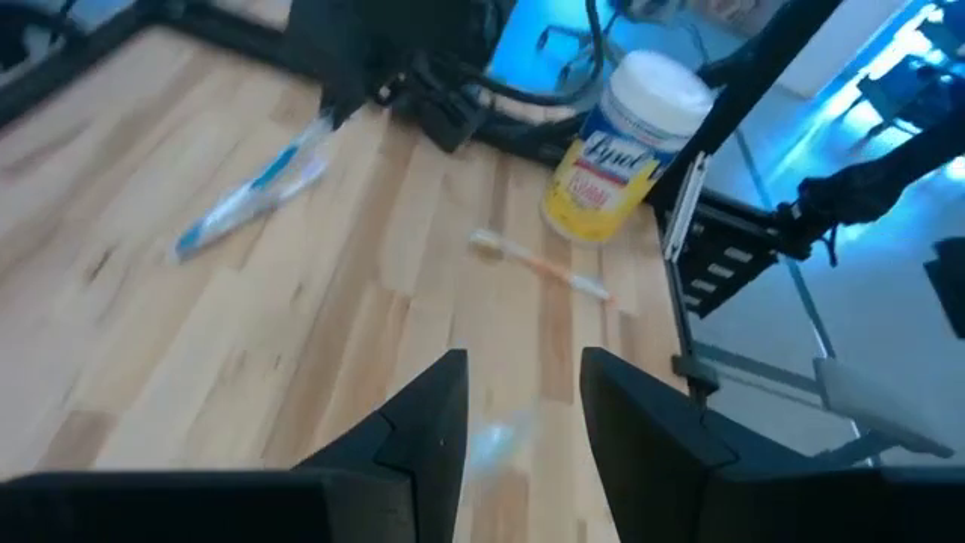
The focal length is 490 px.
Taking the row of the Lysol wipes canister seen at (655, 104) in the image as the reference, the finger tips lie below it.
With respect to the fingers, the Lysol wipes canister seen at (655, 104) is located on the right.
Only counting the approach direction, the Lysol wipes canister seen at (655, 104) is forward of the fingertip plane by 16 in.
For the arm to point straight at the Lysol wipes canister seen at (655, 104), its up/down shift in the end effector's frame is 2 in up.
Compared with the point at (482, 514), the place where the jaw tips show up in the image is higher.
